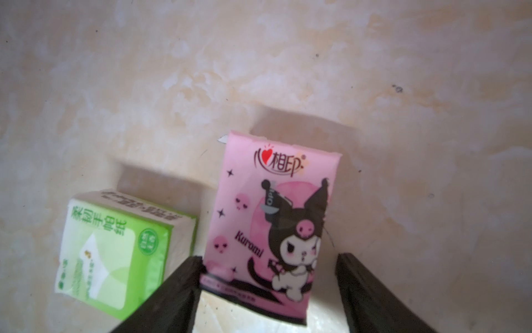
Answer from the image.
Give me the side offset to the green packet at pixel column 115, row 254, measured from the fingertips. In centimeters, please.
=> 8.2cm to the left
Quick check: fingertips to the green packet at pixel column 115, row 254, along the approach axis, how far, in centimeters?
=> 0.6cm
